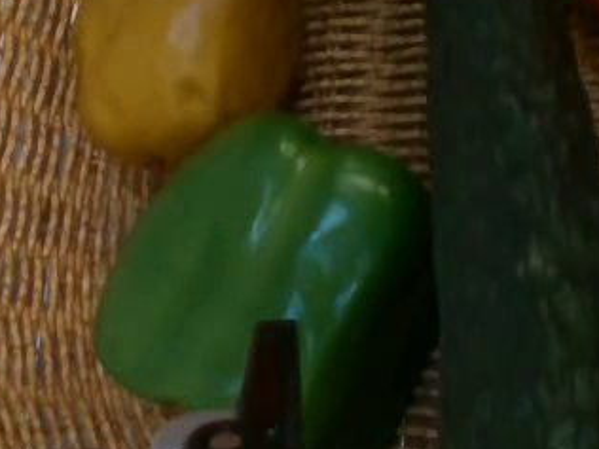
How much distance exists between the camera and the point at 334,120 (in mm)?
332

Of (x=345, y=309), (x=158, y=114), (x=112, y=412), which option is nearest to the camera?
(x=345, y=309)

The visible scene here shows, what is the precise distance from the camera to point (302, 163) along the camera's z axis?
0.869 ft

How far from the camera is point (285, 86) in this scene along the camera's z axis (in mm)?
324

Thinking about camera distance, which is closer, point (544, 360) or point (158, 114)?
point (544, 360)

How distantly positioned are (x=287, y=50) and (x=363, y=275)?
3.53 inches

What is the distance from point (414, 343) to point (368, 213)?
0.041m

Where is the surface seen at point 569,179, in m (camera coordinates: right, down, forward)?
(0.054, -0.009, 0.228)

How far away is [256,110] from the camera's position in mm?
311

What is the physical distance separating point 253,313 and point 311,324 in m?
0.013

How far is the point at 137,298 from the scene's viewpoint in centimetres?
26.9

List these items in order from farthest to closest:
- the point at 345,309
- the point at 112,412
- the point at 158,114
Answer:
1. the point at 112,412
2. the point at 158,114
3. the point at 345,309

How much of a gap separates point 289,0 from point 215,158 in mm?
68

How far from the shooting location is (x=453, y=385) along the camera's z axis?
21.2 centimetres

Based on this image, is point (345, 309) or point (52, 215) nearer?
point (345, 309)

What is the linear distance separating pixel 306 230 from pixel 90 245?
0.111 m

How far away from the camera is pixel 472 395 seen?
0.205 meters

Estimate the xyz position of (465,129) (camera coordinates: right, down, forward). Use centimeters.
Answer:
(3.5, -2.0, 24.3)

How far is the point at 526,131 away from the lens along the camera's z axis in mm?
236

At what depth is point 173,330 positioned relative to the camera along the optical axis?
26.1 cm

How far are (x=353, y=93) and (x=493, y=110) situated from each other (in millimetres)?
95

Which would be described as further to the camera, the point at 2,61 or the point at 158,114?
the point at 2,61

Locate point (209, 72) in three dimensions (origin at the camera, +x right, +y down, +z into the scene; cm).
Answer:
(-2.4, -4.0, 30.0)
